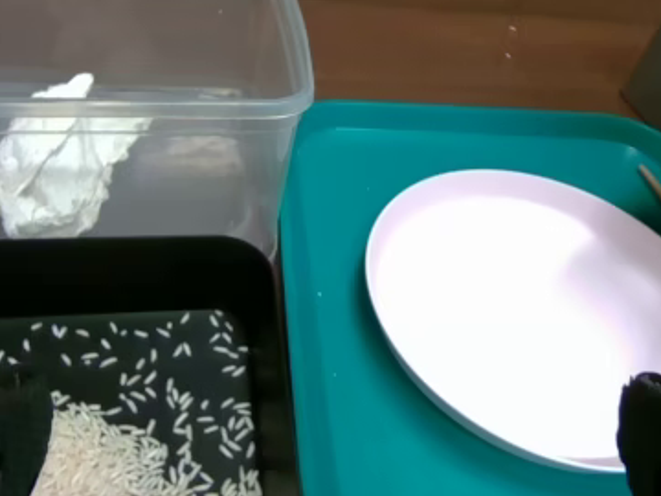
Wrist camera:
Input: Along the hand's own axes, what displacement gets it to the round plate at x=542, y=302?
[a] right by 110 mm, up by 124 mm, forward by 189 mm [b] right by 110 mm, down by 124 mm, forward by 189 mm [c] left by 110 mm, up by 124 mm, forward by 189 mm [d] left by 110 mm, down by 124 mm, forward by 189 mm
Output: b
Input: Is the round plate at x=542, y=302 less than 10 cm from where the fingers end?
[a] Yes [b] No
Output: b
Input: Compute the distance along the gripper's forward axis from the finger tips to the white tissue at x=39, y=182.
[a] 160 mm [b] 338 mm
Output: a
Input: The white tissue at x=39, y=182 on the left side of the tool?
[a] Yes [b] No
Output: a
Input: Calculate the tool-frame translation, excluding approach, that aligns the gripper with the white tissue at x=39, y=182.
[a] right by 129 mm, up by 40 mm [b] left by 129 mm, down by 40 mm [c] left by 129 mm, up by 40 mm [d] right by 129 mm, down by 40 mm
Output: b
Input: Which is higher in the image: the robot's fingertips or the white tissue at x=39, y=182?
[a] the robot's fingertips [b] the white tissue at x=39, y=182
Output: b
